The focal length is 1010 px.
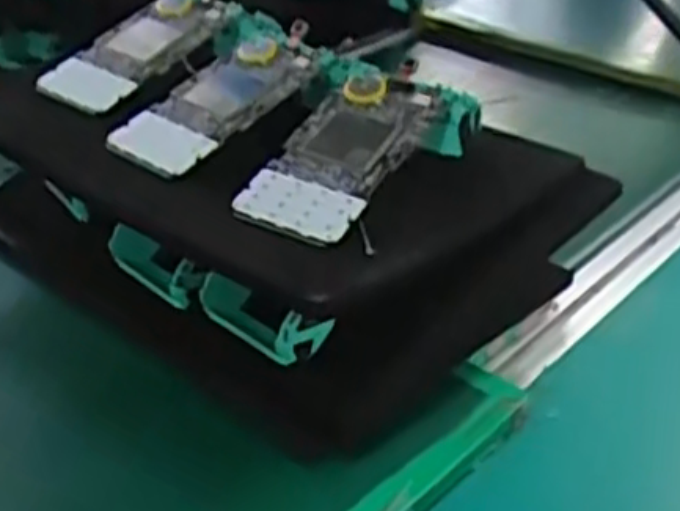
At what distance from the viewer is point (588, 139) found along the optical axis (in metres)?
1.11

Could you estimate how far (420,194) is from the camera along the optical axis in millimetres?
560

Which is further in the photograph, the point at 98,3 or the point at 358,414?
the point at 98,3

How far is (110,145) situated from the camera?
0.59 metres

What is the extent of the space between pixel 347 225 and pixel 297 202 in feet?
0.11

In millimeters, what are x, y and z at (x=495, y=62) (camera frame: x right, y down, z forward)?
(168, -208, 1080)

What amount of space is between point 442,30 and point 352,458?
0.80 meters

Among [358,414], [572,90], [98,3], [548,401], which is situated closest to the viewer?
[358,414]

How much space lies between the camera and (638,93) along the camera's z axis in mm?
1054

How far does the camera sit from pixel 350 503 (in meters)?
0.50

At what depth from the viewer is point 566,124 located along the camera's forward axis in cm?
109.7

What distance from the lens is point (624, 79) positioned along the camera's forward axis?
106.6 cm

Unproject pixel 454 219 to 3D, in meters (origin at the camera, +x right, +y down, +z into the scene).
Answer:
(0.067, -0.021, 0.588)

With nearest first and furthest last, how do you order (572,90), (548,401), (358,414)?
(358,414), (548,401), (572,90)

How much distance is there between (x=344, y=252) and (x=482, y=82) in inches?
25.48

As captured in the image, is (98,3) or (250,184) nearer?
(250,184)

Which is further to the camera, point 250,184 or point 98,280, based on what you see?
point 98,280

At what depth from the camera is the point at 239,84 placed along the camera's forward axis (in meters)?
0.61

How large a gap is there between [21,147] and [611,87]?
26.70 inches

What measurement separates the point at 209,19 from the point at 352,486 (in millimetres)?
343

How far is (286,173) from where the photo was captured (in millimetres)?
538

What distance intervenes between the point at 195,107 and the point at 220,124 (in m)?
0.03

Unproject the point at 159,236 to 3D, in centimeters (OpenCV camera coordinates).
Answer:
(-9.2, -1.0, 51.6)
